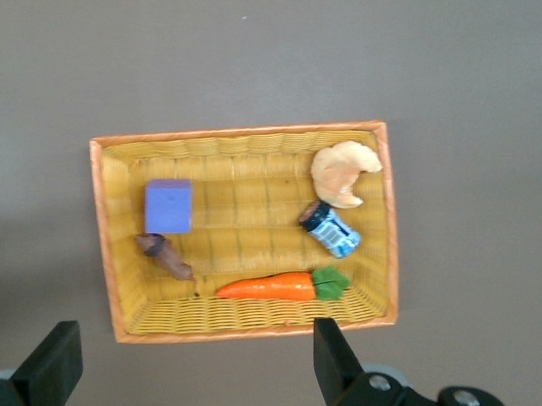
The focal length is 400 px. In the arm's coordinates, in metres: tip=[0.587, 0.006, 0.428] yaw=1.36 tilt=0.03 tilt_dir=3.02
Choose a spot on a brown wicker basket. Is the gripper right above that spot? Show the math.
Brown wicker basket: at (249, 173)
Spot straight below the gripper: (216, 196)
Gap right in the image ≈ 0.049 m
Gap up in the image ≈ 0.034 m
Image right, in the arm's axes = (cos(yaw), sin(yaw)) = (cos(1.36), sin(1.36)) = (0.209, 0.978)
Image up, in the arm's axes = (-sin(yaw), cos(yaw)) = (-0.978, 0.209)
Move = gap right × image right + gap up × image up = 0.049 × (0.209, 0.978) + 0.034 × (-0.978, 0.209) = (-0.023, 0.055) m
Target = tip + move = (0.587, 0.006) + (-0.023, 0.055) = (0.564, 0.061) m
Length of the move = √((-0.023)² + 0.055²) = 0.060 m
Lined up (within 0.02 m)? 0.060 ≥ 0.02, so no
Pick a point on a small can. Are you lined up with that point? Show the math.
Small can: at (319, 219)
Spot straight below the gripper: (216, 196)
Gap right in the image ≈ 0.144 m
Gap up in the image ≈ -0.029 m
Image right, in the arm's axes = (cos(yaw), sin(yaw)) = (cos(1.36), sin(1.36)) = (0.209, 0.978)
Image up, in the arm's axes = (-sin(yaw), cos(yaw)) = (-0.978, 0.209)
Move = gap right × image right + gap up × image up = 0.144 × (0.209, 0.978) + (-0.029) × (-0.978, 0.209) = (0.058, 0.135) m
Target = tip + move = (0.587, 0.006) + (0.058, 0.135) = (0.645, 0.141) m
Length of the move = √(0.058² + 0.135²) = 0.147 m
Lined up (within 0.02 m)? 0.147 ≥ 0.02, so no
